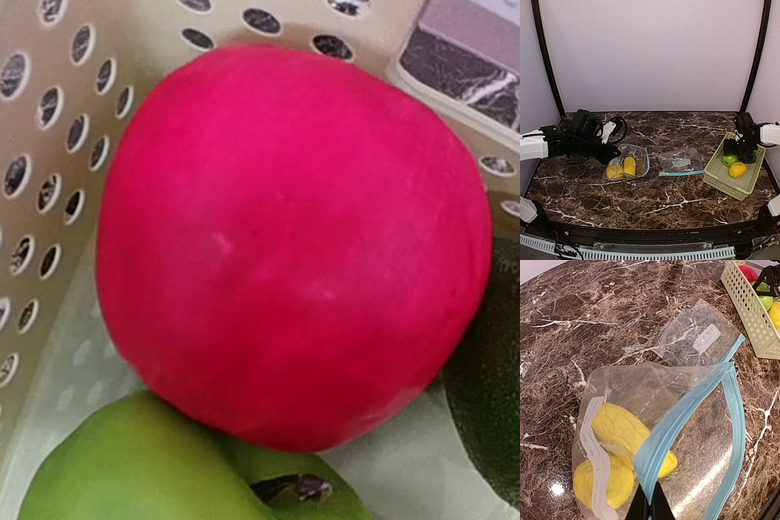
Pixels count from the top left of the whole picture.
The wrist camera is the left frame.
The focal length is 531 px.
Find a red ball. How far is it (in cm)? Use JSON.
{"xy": [285, 243], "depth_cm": 7.4}
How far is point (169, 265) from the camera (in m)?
0.08
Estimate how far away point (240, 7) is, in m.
0.09
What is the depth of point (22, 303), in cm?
12.1
